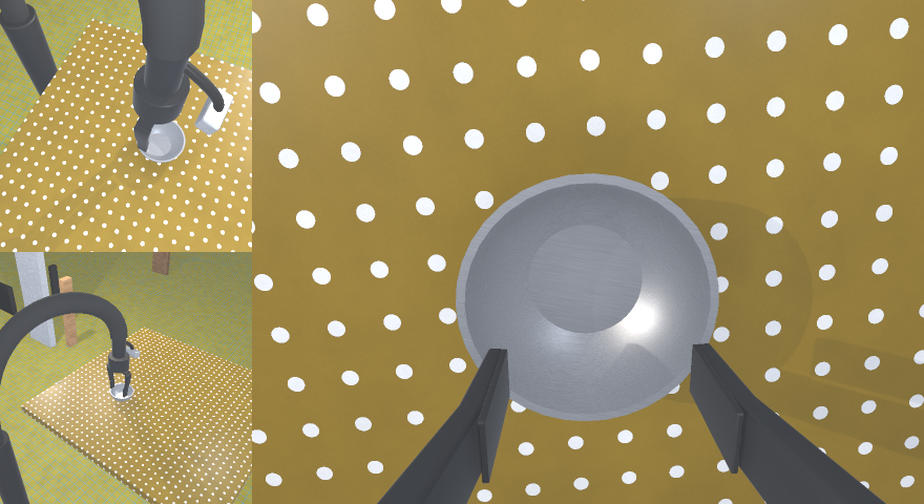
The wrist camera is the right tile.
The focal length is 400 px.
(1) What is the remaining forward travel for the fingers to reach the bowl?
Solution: roughly 3.7 cm
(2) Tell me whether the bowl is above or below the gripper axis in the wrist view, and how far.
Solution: up: 1.3 cm
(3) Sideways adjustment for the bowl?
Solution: left: 0.2 cm
